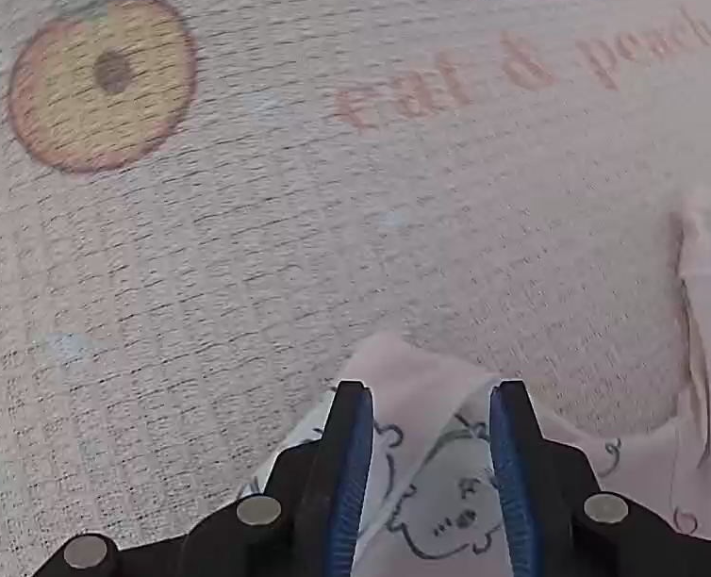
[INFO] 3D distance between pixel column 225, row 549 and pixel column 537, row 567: 1.7 in
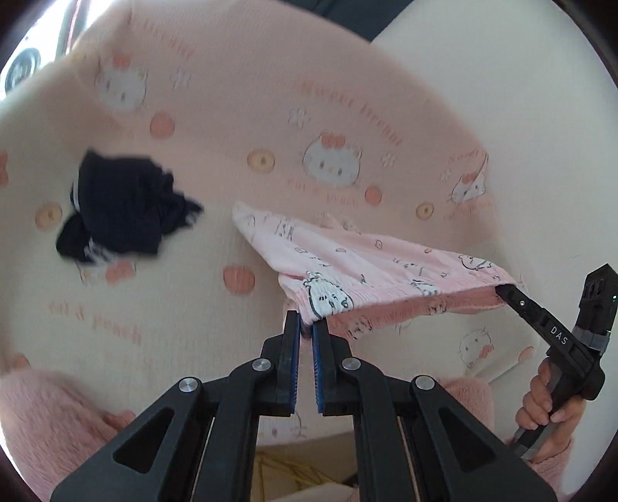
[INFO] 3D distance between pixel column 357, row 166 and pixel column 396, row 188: 6.5 in
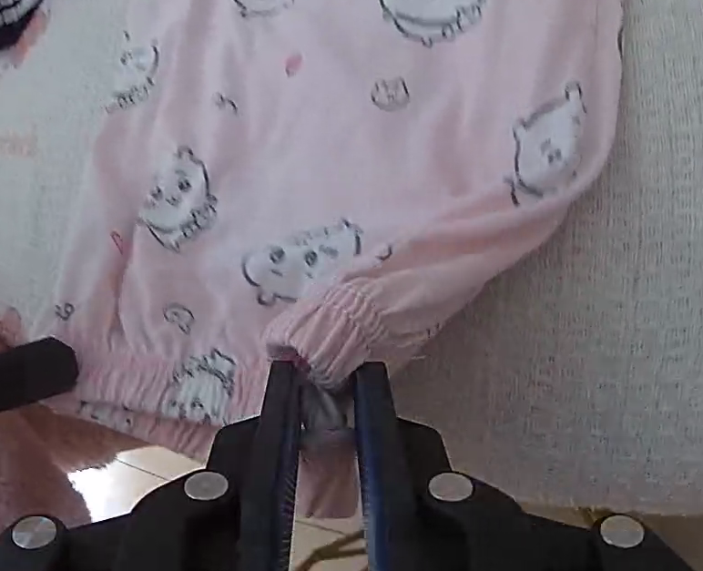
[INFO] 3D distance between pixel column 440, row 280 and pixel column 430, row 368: 1.6 in
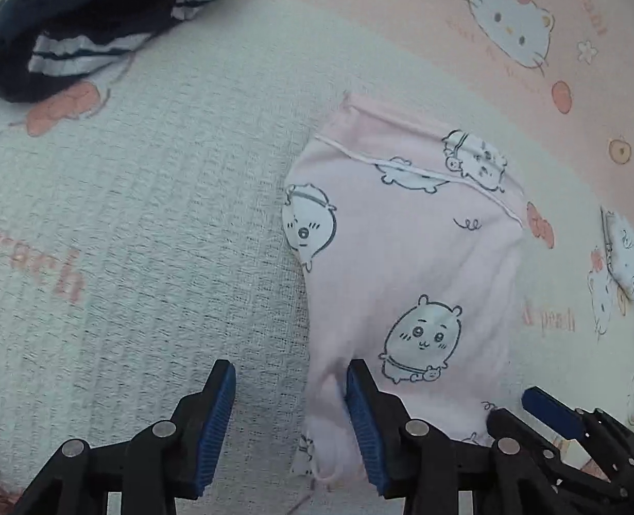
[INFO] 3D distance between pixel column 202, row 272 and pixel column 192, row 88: 4.4 in
